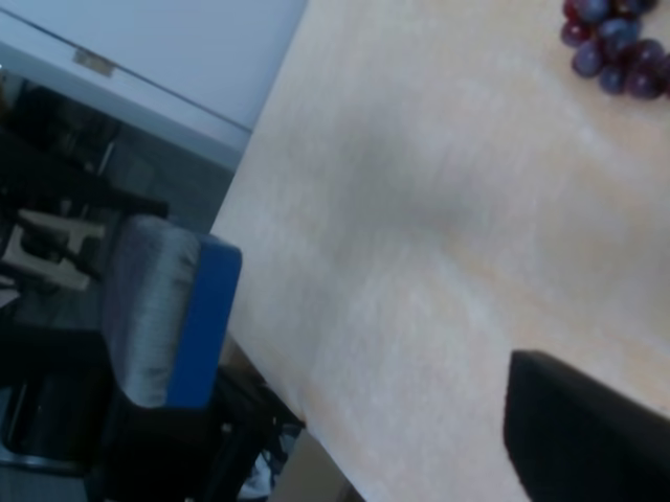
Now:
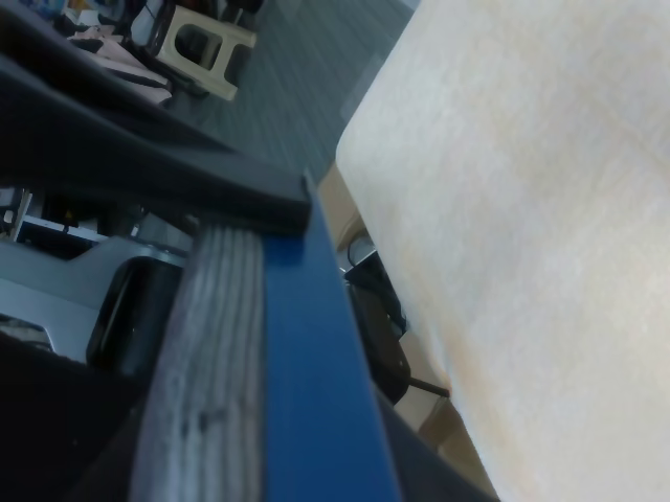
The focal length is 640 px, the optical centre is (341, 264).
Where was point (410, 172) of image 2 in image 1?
[253, 275]
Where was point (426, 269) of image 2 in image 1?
[275, 341]
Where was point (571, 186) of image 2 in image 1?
[358, 252]
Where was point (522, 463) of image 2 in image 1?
[361, 449]
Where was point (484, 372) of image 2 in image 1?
[326, 398]
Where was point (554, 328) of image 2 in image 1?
[364, 347]
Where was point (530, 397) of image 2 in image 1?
[358, 401]
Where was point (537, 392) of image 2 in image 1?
[361, 395]
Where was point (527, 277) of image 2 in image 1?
[342, 320]
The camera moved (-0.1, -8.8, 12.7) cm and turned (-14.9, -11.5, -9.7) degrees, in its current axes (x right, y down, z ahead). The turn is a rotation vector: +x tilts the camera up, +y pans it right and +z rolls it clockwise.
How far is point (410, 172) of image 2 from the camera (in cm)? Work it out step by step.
Match in image 1: (253, 275)
Lens distortion: small
Corrected for the turn = (253, 275) rotated by (14.9, 11.5, 9.7) degrees = (395, 102)
Parallax in y = 102 - 172 = -70 px
Pixels from centre = 102 - 264 = -162 px
Depth = (focal length × move down - pixels from centre × move ahead) / parallax = (640 × (-8.8) - (-162) × 12.7) / (-70) = (-5632 - (-2057.4)) / (-70) = -3574.6 / (-70) = 51.1 cm
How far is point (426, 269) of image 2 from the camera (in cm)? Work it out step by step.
Match in image 1: (275, 341)
Lens distortion: small
Corrected for the turn = (275, 341) rotated by (14.9, 11.5, 9.7) degrees = (406, 173)
Parallax in y = 173 - 269 = -96 px
Pixels from centre = 173 - 264 = -91 px
Depth = (focal length × move down - pixels from centre × move ahead) / parallax = (640 × (-8.8) - (-91) × 12.7) / (-96) = (-5632 - (-1155.7)) / (-96) = -4476.3 / (-96) = 46.6 cm
